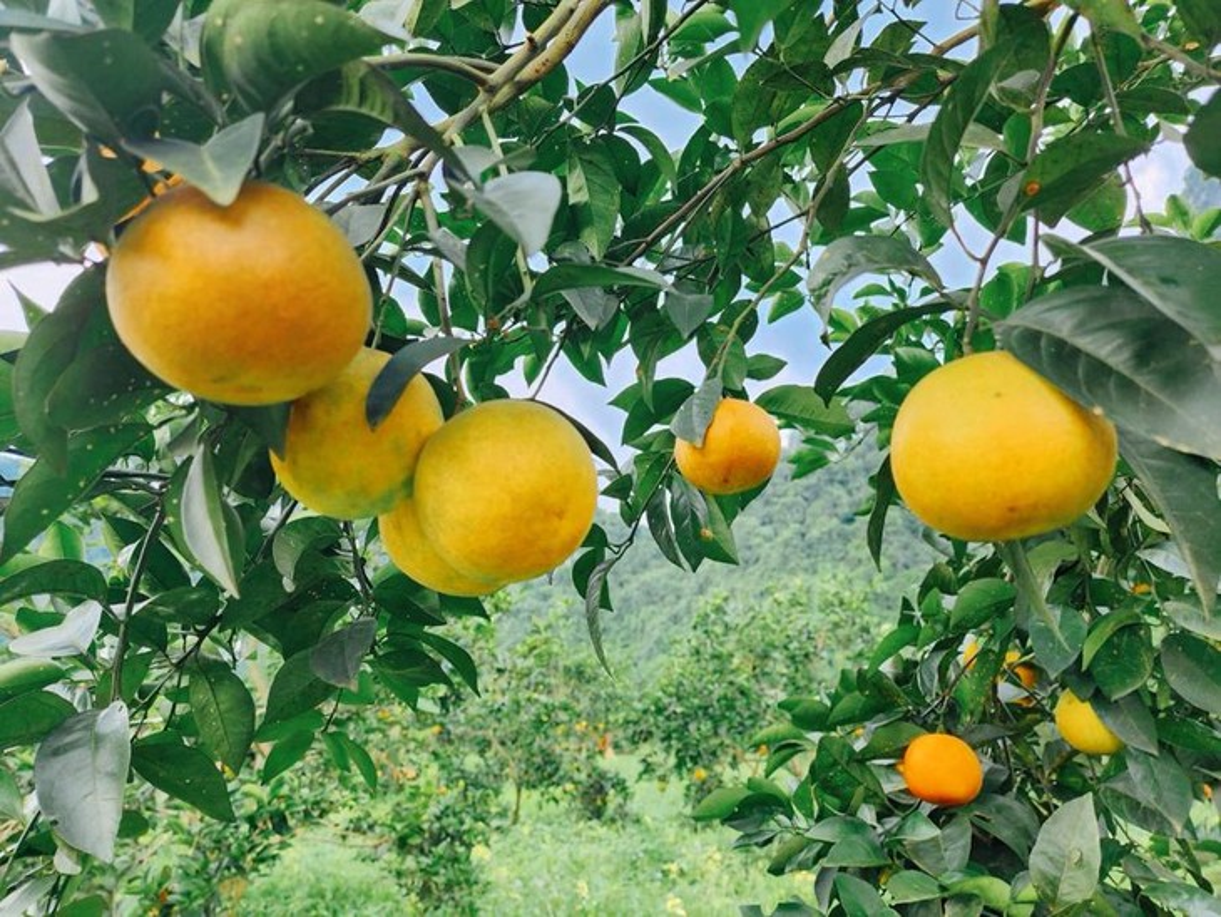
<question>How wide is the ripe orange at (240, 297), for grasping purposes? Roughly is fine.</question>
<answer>89 millimetres</answer>
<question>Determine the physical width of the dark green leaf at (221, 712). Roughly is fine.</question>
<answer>33 millimetres</answer>
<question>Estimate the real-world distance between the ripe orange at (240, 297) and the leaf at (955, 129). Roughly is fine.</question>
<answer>293 millimetres</answer>
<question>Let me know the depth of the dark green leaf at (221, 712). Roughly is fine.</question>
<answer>713 millimetres</answer>
